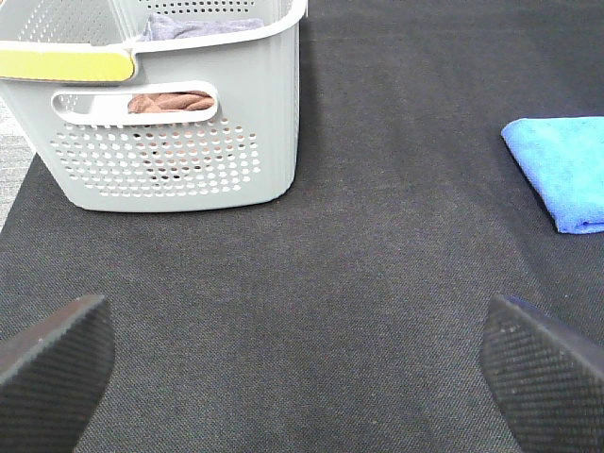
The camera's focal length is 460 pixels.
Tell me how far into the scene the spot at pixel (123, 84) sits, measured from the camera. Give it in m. about 0.323 m
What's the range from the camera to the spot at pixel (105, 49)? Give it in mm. about 299 mm
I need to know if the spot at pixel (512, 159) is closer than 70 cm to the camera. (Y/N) Y
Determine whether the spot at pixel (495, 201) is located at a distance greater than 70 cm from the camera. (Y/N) N
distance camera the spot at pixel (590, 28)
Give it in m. about 0.641 m
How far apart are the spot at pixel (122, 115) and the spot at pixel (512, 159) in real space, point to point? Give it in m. about 0.380 m
